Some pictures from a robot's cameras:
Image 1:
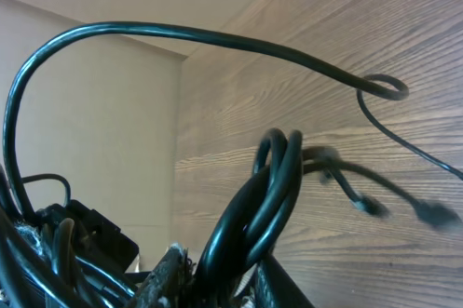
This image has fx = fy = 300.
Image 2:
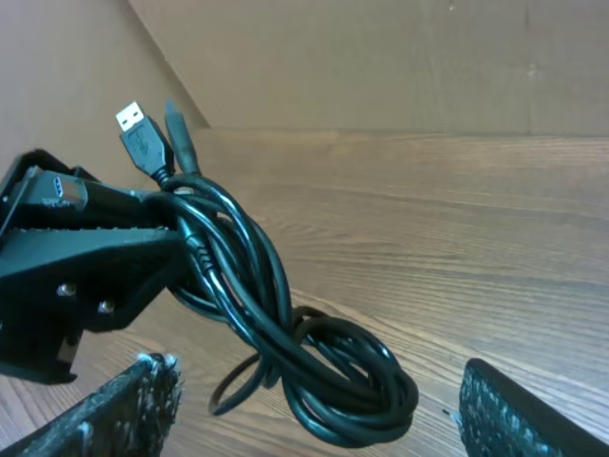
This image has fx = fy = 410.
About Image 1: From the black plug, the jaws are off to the left as seen in the photo.
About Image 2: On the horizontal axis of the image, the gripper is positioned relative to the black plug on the right.
